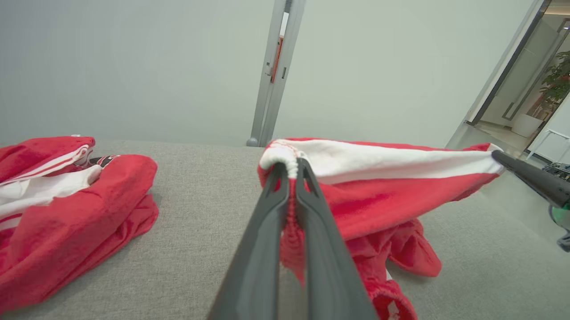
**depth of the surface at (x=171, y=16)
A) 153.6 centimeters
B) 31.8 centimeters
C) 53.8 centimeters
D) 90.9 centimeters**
C) 53.8 centimeters

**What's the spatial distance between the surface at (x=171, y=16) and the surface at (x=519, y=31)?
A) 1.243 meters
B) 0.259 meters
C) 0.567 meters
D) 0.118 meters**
A) 1.243 meters

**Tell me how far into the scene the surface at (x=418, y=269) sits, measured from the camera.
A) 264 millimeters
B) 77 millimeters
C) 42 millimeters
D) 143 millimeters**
A) 264 millimeters

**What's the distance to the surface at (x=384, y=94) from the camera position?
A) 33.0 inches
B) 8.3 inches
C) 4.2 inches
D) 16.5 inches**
A) 33.0 inches

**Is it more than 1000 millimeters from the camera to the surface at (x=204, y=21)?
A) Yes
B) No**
B) No

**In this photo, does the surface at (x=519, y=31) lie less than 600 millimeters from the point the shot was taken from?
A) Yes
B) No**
B) No

